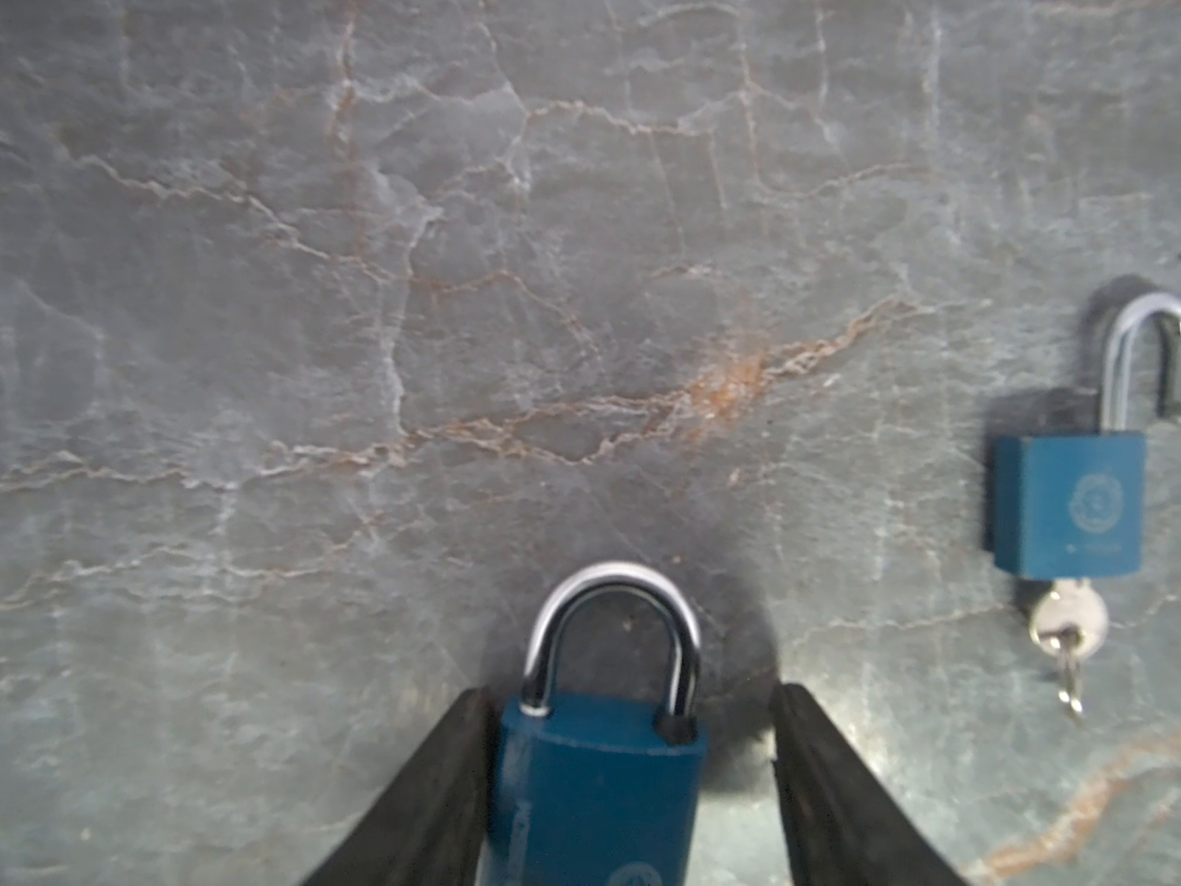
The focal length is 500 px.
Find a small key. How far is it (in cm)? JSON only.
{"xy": [1070, 613], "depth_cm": 9.6}
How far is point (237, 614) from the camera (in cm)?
9.6
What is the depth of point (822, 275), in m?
0.10
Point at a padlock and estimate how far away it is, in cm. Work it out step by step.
Location: (598, 761)
Endpoints: (502, 718), (707, 740)
Size in pixels = sqrt((707 - 502)^2 + (740 - 718)^2) = 206 px
True size ≈ 3.7 cm
Distance = focal length * true size / size in pixels = 500 * 3.7 / 206 = 9.0 cm
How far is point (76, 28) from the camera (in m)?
0.09
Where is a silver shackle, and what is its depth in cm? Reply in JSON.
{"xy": [1179, 324], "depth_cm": 9.4}
